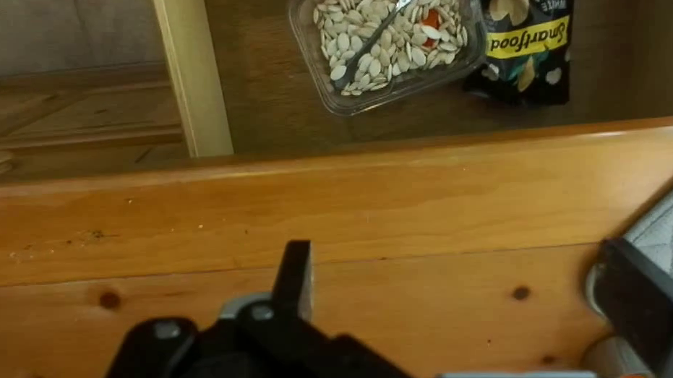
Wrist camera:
Does the point at (3,45) sit beyond the 0.93 m mark from the camera?
yes

Does the drawer seen at (184,36) sit beyond the 0.9 m mark from the camera?
no

Does the point at (390,209) sit beyond the 0.77 m mark from the camera?
no

Does the bench seen at (426,304) sit beyond the 0.6 m mark from the camera?
no

Does the spoon seen at (392,16) sit beyond the 0.28 m mark from the camera?
yes

Does the point at (359,64) sit beyond the 0.3 m mark from the camera?
yes

Quick one: how much further out is the point at (567,11) than the point at (343,311)?
Just about 0.091 m.

